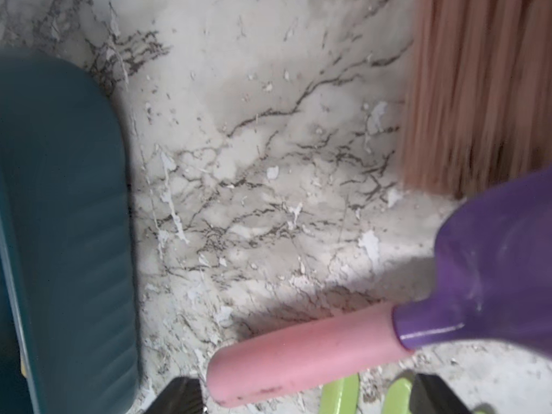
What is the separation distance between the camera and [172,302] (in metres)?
0.21

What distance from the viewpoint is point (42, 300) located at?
0.17m

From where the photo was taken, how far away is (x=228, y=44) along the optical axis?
0.14 m

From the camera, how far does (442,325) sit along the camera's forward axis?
4.06 inches

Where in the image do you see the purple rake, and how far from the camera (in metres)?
(503, 280), 0.086 metres

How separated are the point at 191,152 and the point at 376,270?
0.10 metres

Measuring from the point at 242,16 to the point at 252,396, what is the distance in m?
0.14

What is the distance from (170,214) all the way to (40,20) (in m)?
0.13

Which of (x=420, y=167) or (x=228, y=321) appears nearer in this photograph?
(x=420, y=167)

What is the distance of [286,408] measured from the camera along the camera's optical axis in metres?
0.18

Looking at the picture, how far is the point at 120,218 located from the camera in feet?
0.66

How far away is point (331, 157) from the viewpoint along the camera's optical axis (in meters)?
0.13

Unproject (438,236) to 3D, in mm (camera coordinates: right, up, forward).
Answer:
(42, -7, 93)

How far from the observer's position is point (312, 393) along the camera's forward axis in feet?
0.56

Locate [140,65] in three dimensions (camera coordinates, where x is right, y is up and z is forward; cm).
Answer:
(-6.4, 6.3, 17.6)

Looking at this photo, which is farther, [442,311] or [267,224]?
[267,224]

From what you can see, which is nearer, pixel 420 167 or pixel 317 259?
pixel 420 167

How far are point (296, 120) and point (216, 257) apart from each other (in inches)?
3.14
